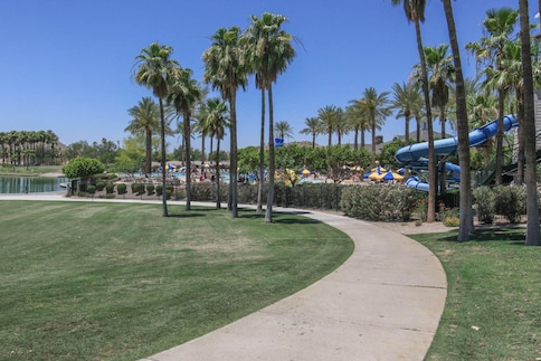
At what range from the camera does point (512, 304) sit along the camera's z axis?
793 centimetres

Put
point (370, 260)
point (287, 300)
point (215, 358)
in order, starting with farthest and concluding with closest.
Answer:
point (370, 260)
point (287, 300)
point (215, 358)

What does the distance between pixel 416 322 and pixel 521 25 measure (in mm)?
10829

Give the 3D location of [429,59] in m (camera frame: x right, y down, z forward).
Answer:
(8.45, -6.41, 26.37)

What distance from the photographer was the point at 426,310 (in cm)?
782

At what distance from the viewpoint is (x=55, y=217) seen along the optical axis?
28.7 meters

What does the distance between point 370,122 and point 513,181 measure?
51090 mm

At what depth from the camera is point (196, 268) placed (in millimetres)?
12051

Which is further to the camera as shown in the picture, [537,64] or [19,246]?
[537,64]

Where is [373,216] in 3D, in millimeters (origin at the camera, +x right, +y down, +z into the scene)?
(5097, 1756, 24751)

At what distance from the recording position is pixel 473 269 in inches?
437

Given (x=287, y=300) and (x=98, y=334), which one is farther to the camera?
(x=287, y=300)

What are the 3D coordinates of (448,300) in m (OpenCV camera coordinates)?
(2.99, 2.00, 8.50)

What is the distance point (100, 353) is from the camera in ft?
18.9

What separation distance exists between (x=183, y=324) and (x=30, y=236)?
1498cm

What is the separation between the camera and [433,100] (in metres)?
28.6

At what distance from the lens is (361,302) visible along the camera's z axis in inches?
330

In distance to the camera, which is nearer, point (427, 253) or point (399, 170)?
point (427, 253)

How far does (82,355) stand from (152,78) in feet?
81.1

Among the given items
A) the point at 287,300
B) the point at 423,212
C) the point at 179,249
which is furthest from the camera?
the point at 423,212

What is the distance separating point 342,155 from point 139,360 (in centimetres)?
7439

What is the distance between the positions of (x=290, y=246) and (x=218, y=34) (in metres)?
16.8

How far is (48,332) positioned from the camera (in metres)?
6.54
